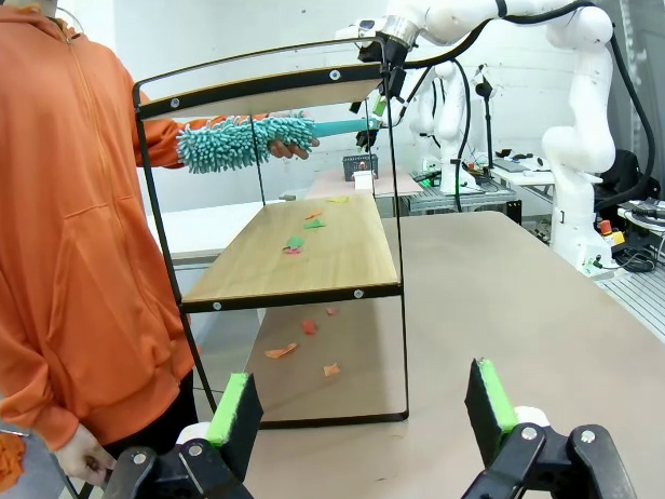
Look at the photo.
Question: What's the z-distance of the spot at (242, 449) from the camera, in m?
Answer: Around 0.112 meters

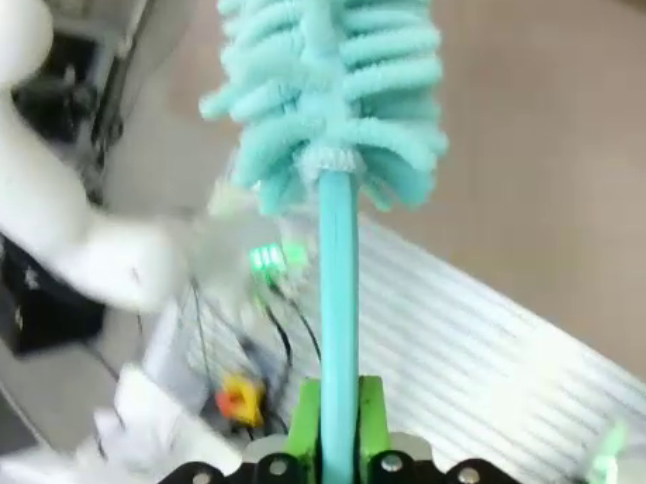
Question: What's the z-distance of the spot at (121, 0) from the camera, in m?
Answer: Around 2.097 meters

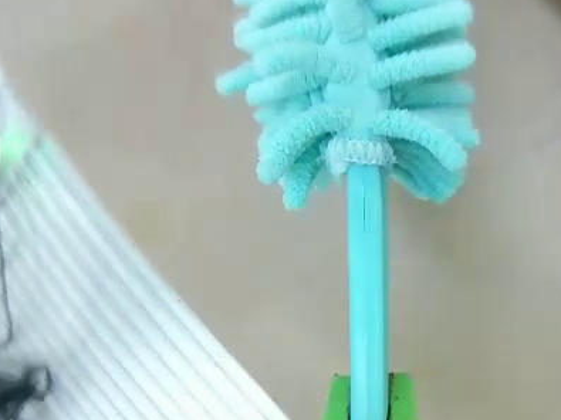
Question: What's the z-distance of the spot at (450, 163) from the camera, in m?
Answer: Around 0.118 meters

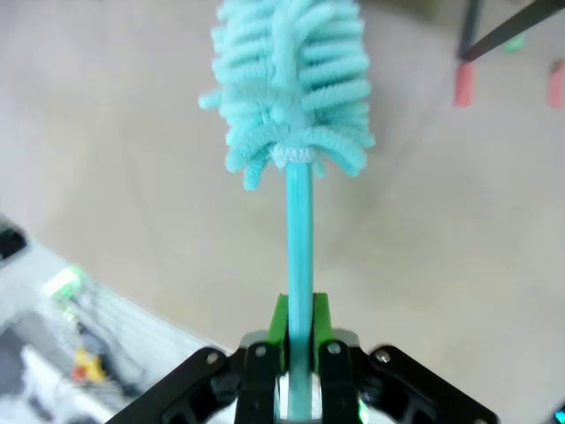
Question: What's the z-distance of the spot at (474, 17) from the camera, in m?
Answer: Around 0.196 meters

